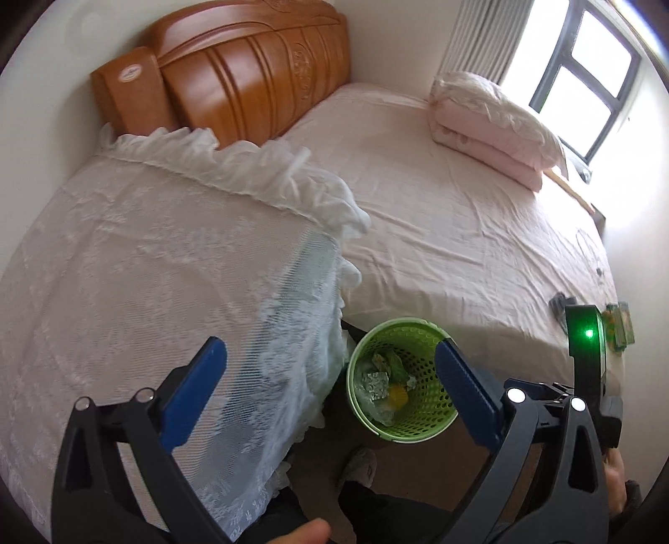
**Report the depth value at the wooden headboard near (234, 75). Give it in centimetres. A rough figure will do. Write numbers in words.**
fifty-three centimetres

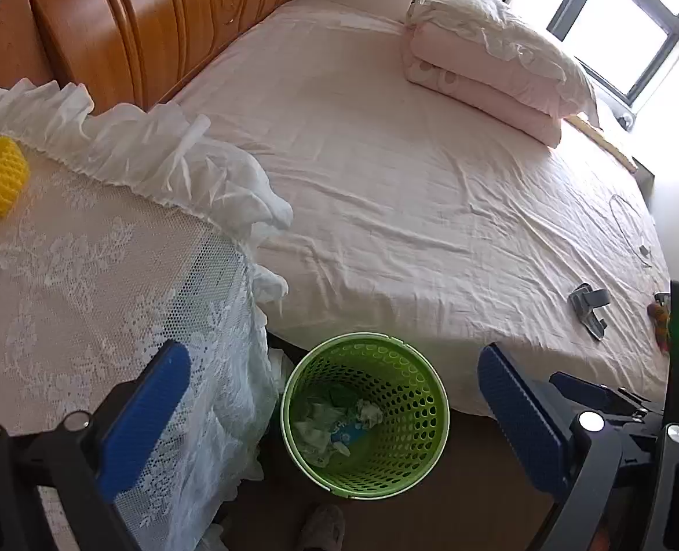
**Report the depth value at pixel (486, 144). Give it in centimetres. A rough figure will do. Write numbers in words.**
one hundred centimetres

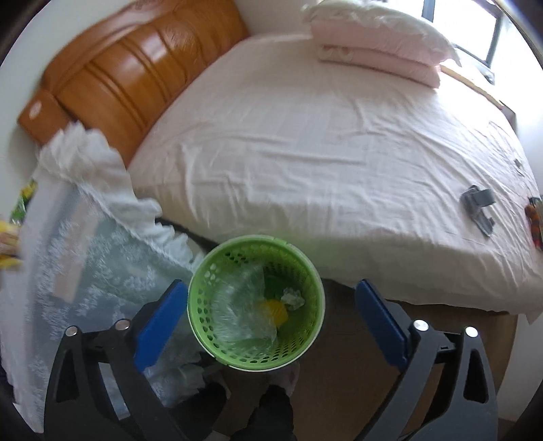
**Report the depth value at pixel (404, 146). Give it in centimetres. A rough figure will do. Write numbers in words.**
fifty centimetres

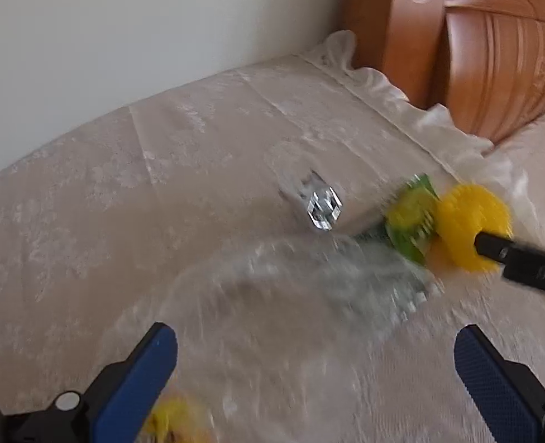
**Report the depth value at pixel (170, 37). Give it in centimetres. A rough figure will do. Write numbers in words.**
thirty-seven centimetres

